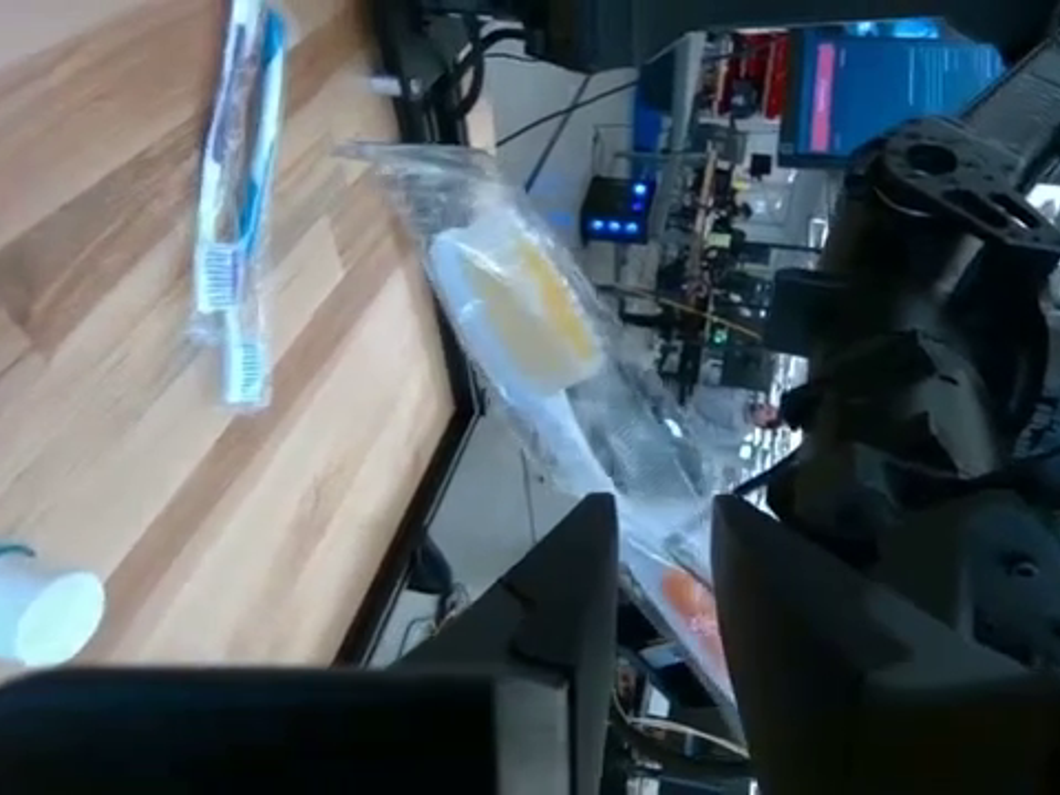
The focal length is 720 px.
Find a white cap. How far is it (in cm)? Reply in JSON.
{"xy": [25, 615], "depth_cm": 15.8}
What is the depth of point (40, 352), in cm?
24.8
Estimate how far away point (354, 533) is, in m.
0.503
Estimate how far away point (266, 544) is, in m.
0.398
